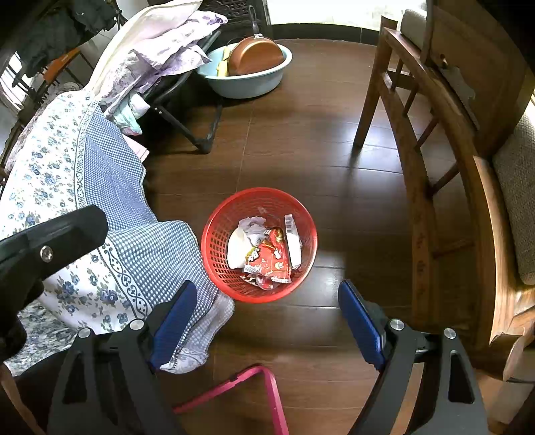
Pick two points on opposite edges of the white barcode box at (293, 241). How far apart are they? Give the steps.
True size ~ 10.6 cm
Opposite edges: (289, 214), (298, 268)
Size in the image = sqrt((298 - 289)**2 + (268 - 214)**2) = 55 px
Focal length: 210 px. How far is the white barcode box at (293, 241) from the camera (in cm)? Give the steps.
Distance = focal length * true size / size in the image = 210 * 10.6 / 55 = 40.5 cm
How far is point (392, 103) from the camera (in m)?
0.282
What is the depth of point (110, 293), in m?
0.165
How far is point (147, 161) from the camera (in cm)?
71.9
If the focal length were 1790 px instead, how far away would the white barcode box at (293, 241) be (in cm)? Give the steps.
Distance = focal length * true size / size in the image = 1790 * 10.6 / 55 = 345.0 cm
